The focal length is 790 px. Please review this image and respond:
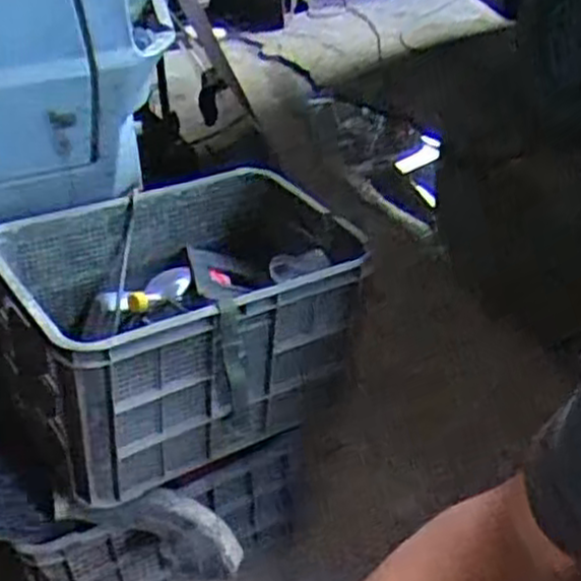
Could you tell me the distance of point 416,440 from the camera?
6.037 feet

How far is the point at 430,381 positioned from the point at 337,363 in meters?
0.669

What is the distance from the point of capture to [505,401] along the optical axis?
197.3 centimetres

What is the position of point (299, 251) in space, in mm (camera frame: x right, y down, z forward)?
(15, -69, 1410)

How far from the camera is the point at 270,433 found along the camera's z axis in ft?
4.481

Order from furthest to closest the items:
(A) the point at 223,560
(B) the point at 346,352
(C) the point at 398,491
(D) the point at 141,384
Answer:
1. (C) the point at 398,491
2. (B) the point at 346,352
3. (A) the point at 223,560
4. (D) the point at 141,384

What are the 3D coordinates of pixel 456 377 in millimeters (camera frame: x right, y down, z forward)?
(425, 223, 2020)

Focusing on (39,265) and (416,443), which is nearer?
(39,265)

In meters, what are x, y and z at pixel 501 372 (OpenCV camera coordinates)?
(0.544, 0.211, 2.034)

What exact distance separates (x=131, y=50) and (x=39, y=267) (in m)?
0.392

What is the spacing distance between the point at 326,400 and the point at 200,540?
1.145 ft

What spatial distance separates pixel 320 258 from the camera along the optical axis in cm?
141.8

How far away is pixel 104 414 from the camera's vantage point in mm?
1109

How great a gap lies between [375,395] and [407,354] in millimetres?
176

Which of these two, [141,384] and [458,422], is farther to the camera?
[458,422]

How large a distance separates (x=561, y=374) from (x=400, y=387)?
414mm

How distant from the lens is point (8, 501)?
1246 millimetres

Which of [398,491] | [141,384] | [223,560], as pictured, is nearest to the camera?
[141,384]

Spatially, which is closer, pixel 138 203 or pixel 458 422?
pixel 138 203

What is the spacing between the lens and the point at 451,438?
1.854m

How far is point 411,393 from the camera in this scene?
6.408ft

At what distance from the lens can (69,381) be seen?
1.035 m

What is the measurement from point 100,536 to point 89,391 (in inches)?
13.43
